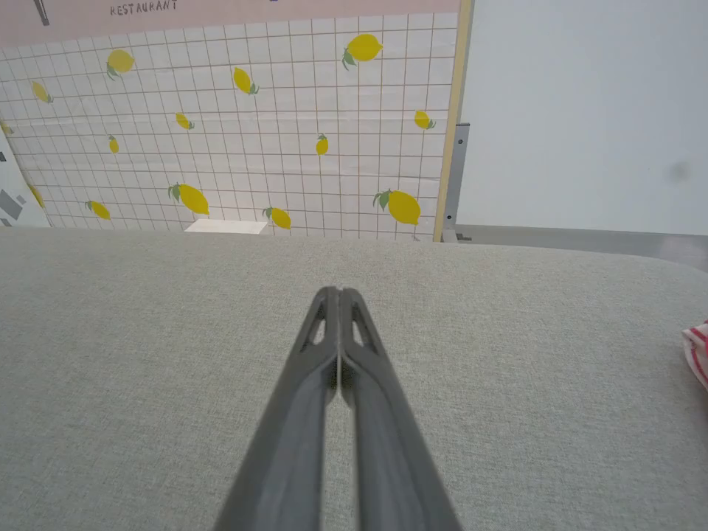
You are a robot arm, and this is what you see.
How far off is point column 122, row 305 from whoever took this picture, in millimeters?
333 millimeters

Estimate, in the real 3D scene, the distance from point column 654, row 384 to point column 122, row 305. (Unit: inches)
17.3 inches

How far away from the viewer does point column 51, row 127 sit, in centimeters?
95.5 centimeters

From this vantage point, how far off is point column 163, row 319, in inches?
12.4 inches

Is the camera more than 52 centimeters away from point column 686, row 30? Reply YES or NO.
YES

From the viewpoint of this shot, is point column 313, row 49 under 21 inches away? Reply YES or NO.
NO

